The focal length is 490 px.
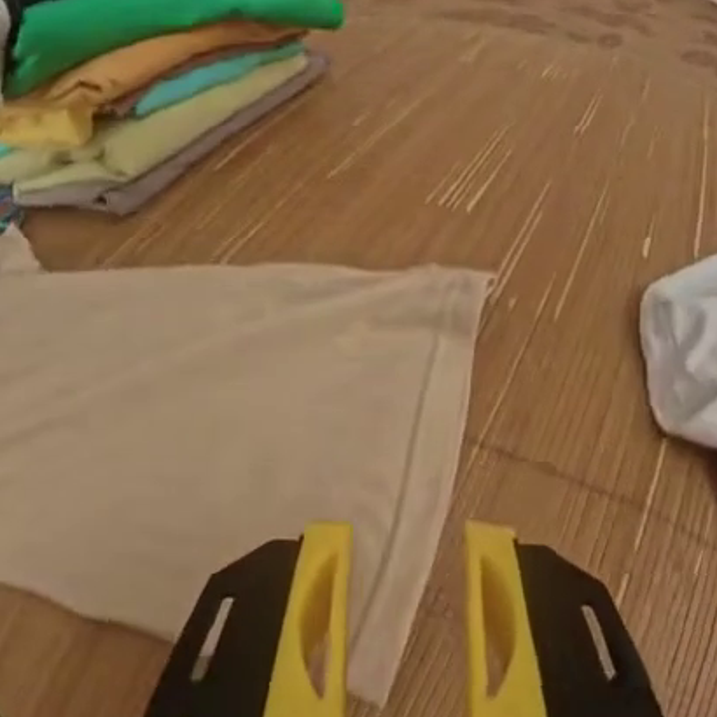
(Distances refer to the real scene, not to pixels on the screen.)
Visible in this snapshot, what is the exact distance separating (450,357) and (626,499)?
126 mm

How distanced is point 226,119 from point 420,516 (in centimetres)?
44.0

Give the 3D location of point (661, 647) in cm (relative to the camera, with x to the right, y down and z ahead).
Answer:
(14.6, 12.6, 17.5)

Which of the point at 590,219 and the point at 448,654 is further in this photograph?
the point at 590,219

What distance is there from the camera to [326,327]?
1.003ft

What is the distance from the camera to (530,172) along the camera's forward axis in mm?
407

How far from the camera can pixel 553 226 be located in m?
0.359

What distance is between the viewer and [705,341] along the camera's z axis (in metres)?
0.246

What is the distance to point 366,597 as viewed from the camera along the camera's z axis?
20.1cm

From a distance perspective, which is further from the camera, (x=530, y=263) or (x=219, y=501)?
(x=530, y=263)

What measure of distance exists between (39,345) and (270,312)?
186mm

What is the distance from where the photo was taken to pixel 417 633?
193 mm

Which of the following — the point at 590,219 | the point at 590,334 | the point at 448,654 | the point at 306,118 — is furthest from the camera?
the point at 306,118

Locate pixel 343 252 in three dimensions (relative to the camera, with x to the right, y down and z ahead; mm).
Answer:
(-11, -76, 357)

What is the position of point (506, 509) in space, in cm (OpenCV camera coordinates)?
(7.3, 7.2, 22.7)

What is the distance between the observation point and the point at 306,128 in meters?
0.491

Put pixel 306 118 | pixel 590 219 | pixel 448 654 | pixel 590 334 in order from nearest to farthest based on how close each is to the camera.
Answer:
pixel 448 654 → pixel 590 334 → pixel 590 219 → pixel 306 118

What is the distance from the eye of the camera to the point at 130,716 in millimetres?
177

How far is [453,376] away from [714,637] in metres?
0.198

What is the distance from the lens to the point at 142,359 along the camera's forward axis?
0.312 metres

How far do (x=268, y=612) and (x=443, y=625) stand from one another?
0.147 metres

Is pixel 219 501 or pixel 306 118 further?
pixel 306 118
